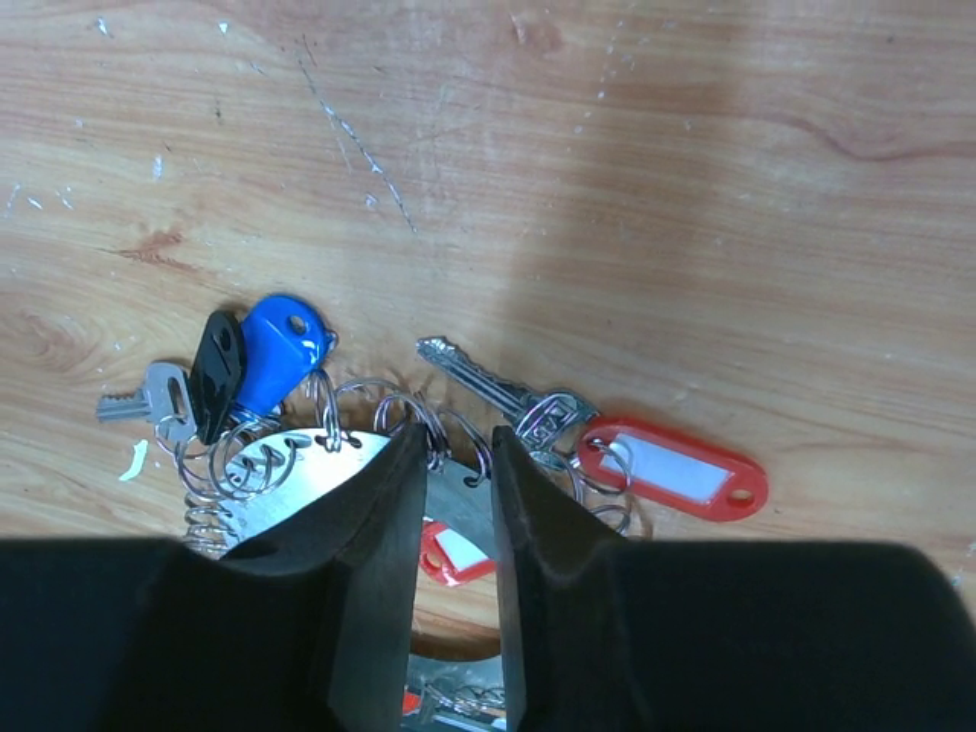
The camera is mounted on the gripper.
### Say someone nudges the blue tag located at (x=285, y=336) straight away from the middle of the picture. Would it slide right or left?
left

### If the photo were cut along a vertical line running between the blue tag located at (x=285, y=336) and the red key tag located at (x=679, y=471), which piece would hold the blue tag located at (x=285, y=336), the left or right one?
left

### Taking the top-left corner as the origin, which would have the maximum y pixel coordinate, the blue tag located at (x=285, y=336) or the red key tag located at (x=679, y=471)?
the red key tag

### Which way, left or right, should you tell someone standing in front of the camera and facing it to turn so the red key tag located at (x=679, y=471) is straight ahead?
left

